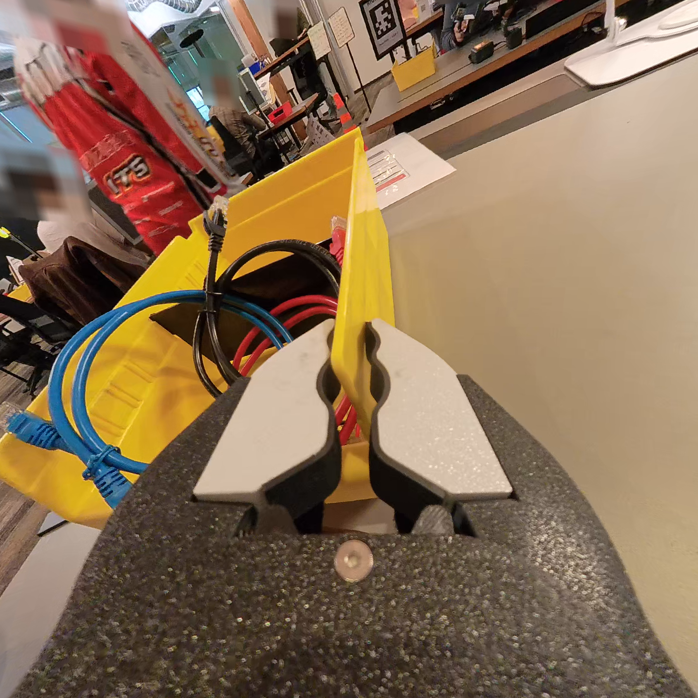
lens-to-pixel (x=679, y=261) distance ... 17.4 cm.
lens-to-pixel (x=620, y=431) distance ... 13.6 cm.
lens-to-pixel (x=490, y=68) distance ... 123.3 cm.
